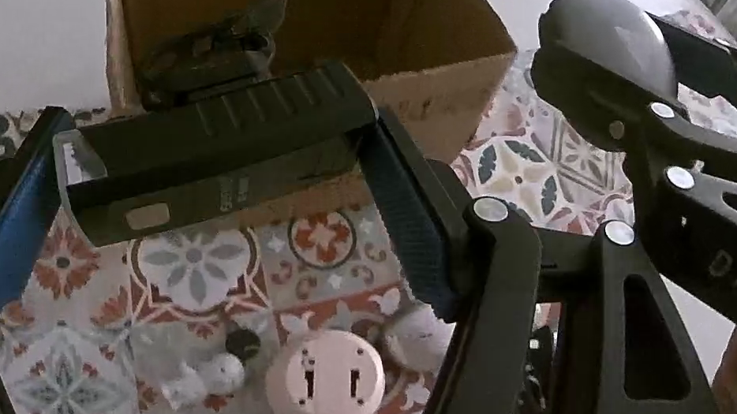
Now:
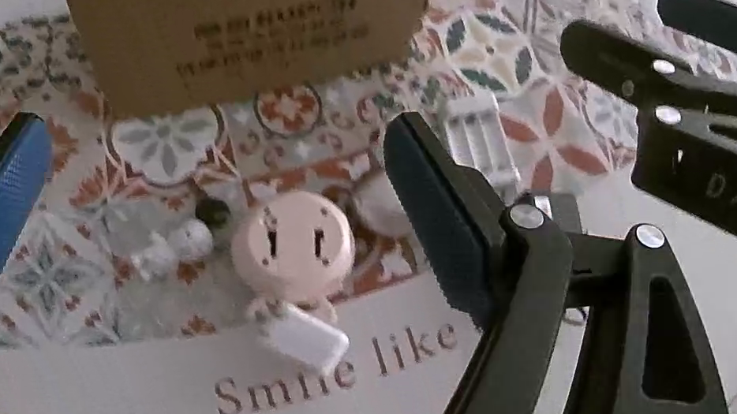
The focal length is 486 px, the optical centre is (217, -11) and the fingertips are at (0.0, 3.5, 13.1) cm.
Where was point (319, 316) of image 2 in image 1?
out of view
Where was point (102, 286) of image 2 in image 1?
[125, 409]
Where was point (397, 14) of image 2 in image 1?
[443, 150]
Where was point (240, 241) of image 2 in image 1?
[275, 379]
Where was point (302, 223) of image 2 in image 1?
[339, 363]
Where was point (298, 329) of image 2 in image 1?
out of view
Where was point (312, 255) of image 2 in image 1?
[348, 395]
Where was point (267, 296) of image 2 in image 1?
out of view
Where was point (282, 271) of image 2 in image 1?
[317, 410]
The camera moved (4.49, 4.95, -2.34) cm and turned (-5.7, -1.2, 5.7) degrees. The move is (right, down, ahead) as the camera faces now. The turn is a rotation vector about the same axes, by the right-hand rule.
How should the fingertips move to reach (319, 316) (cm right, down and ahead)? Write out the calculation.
In image 1: out of view, so can't triangulate
Estimated depth ≈ 22.6 cm
Right of the camera ≈ 5.8 cm
Down from the camera ≈ 18.6 cm
From the fingertips = (right, down, depth) - fingertips = (5.8, 18.6, 22.6) - (0.0, 3.5, 13.1) = (5.8, 15.1, 9.5) cm
Would closing now pinch that exact spot? no
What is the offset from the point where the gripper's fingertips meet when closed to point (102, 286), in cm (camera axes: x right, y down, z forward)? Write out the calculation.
In image 1: (125, 409)
Lens distortion: too large to triangulate
Estimated depth ≈ 25.5 cm
Right of the camera ≈ -7.1 cm
Down from the camera ≈ 18.5 cm
From the fingertips = (right, down, depth) - fingertips = (-7.1, 18.5, 25.5) - (0.0, 3.5, 13.1) = (-7.1, 15.0, 12.4) cm
Would closing now pinch that exact spot? no
